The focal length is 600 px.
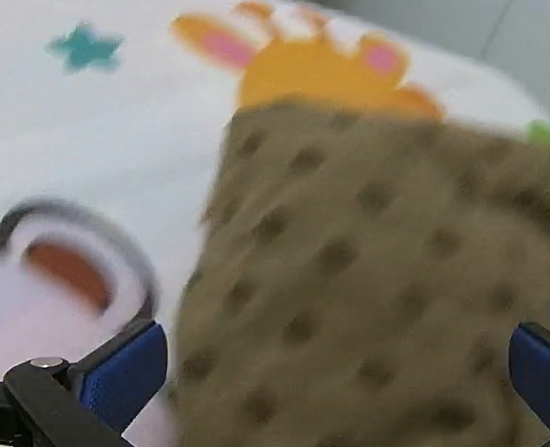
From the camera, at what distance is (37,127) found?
0.261 m

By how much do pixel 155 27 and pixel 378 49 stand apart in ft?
0.555

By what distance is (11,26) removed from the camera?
30.8cm

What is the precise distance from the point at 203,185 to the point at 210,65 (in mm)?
108

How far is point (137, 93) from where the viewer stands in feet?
1.007

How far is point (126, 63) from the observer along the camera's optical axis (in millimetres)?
323

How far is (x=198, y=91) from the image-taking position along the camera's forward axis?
326 mm

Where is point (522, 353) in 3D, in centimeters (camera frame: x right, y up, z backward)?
(5.4, -2.9, -12.2)

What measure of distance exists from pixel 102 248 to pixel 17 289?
4.0cm

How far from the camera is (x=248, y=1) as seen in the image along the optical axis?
1.360 feet

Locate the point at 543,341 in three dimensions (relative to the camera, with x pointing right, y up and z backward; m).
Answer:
(0.056, -0.026, -0.116)

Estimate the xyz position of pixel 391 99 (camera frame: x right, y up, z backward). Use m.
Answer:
(0.077, 0.082, -0.385)

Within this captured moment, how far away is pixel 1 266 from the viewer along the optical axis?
7.85 inches

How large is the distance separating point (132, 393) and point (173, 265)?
0.114 m

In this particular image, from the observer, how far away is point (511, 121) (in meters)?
0.432

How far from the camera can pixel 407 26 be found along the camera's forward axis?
114.6cm
